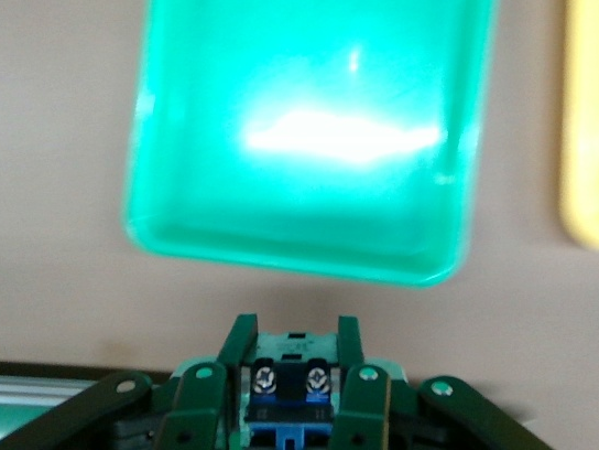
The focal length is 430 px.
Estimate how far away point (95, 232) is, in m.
0.344
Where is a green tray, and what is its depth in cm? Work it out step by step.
Pixel: (306, 136)
Edges: (143, 64), (480, 106)
Apparent span = √((480 - 143)² + (106 - 64)²) = 340 px
True span ≈ 25.4 cm
Depth = focal length · true span / apparent span = 430 · 25.4 / 340 = 32.1 cm
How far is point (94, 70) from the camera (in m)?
0.339
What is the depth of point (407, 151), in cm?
33.7
